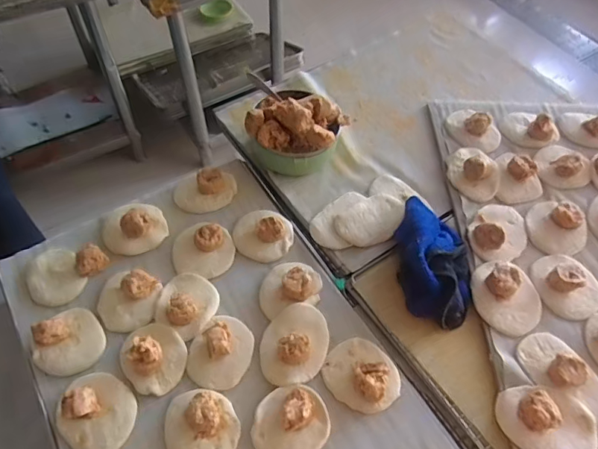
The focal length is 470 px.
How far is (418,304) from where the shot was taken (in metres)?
0.624

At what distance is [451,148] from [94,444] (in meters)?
0.681

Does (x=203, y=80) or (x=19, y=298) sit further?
(x=203, y=80)

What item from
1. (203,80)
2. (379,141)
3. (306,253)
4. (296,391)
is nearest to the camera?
(296,391)

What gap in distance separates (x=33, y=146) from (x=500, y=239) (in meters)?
1.628

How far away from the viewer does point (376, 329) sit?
631 millimetres

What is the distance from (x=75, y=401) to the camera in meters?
0.535

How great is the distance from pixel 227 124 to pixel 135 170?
3.709 ft

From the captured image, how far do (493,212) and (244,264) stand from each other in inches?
15.30

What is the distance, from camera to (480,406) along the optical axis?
1.859 ft

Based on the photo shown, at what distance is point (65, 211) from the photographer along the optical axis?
1.802 metres

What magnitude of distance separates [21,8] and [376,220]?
99.8 centimetres

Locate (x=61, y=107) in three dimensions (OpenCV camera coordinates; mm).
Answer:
(-885, -438, 1754)

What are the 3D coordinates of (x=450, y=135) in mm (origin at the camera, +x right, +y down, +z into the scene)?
(266, -156, 826)

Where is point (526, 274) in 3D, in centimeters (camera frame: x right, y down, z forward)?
(32.4, 7.2, 66.9)

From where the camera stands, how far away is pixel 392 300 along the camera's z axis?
661mm

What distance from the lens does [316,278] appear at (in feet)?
2.174

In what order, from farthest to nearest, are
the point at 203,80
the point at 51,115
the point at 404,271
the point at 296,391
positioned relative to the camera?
the point at 203,80 → the point at 51,115 → the point at 404,271 → the point at 296,391

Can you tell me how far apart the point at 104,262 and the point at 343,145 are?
1.386 feet

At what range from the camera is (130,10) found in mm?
1903

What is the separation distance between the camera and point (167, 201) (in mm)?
740

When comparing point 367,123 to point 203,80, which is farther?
point 203,80

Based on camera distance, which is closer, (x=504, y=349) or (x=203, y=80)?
(x=504, y=349)
